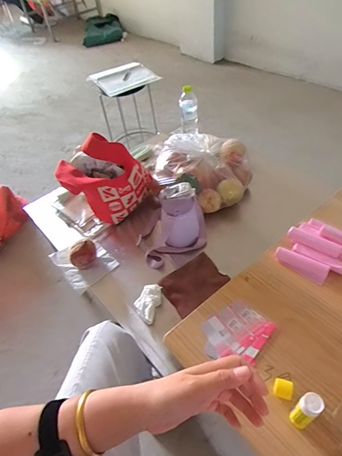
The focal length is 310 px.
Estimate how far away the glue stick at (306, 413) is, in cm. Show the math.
Endpoints: (292, 424), (320, 396)
Real size ≈ 6.4 cm
Size in the image = sqrt((320 - 292)^2 + (424 - 396)^2) = 40 px
Depth = focal length * real size / size in the image = 310 * 6.4 / 40 = 49.6 cm
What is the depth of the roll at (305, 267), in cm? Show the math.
Endpoints: (275, 251), (327, 277)
Real size ≈ 13.5 cm
Size in the image = sqrt((327 - 275)^2 + (277 - 251)^2) = 58 px
Depth = focal length * real size / size in the image = 310 * 13.5 / 58 = 72.2 cm
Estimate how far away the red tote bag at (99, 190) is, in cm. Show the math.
Endpoints: (60, 160), (121, 221)
Real size ≈ 26.3 cm
Size in the image = sqrt((121 - 60)^2 + (221 - 160)^2) = 86 px
Depth = focal length * real size / size in the image = 310 * 26.3 / 86 = 94.8 cm
